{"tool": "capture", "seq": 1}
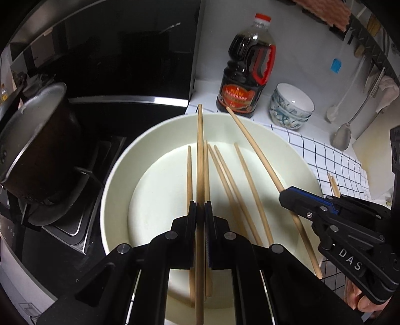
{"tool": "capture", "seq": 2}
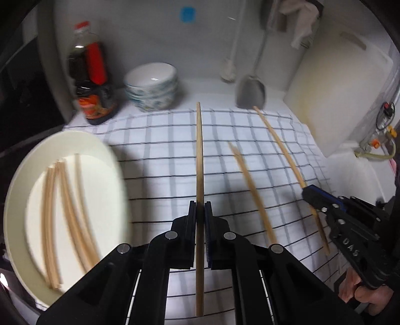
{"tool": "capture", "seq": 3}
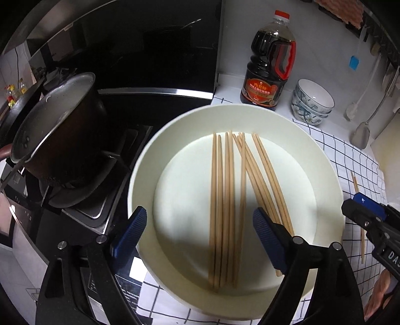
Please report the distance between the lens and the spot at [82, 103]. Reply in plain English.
Somewhere near 13.3 centimetres.

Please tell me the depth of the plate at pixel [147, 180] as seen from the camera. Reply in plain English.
It's roughly 18.7 centimetres from the lens.

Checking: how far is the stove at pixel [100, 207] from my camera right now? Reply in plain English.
20.9 centimetres or so.

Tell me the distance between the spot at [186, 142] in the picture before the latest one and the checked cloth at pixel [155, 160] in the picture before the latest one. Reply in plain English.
Just about 7.2 centimetres.

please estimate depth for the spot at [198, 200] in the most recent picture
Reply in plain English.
Roughly 20.7 centimetres.

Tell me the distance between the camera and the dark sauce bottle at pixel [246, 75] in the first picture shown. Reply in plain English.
About 26.8 centimetres from the camera.

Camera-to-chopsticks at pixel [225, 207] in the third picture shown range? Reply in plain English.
19.7 centimetres or so.

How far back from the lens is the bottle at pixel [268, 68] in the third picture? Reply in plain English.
Around 25.2 centimetres.

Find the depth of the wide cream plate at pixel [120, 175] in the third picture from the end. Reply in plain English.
Roughly 16.6 centimetres from the viewpoint.

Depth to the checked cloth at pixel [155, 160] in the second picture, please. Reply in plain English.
Maybe 27.5 centimetres.

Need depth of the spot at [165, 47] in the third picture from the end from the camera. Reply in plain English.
That's 24.3 centimetres.

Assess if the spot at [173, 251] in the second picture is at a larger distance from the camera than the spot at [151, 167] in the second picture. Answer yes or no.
no

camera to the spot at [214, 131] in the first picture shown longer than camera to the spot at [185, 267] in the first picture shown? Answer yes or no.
yes

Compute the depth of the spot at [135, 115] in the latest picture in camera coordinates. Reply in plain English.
32.7 centimetres.

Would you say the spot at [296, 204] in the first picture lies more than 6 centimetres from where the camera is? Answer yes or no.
yes

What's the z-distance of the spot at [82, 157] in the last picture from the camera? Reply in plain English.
16.9 centimetres, roughly.

